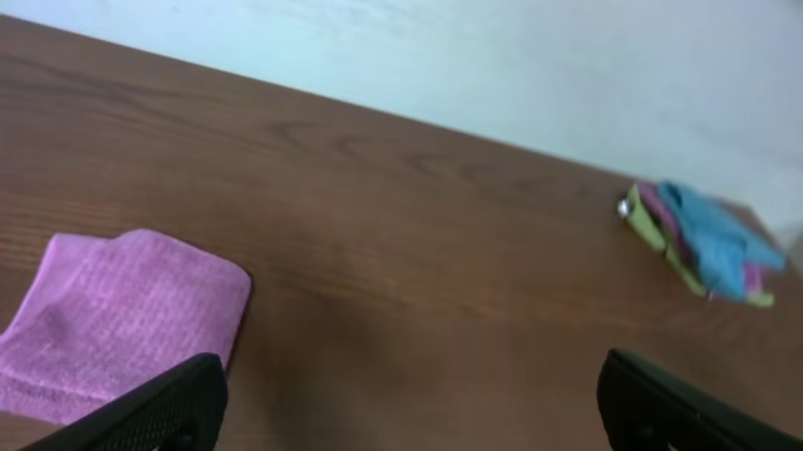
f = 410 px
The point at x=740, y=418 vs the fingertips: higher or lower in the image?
lower

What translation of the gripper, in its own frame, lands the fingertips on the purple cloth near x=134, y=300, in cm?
22.2 left; 12.9 down; 20.1 forward

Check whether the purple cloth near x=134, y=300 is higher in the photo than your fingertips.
yes

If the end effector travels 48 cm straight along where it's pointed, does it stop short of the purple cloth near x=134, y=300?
no

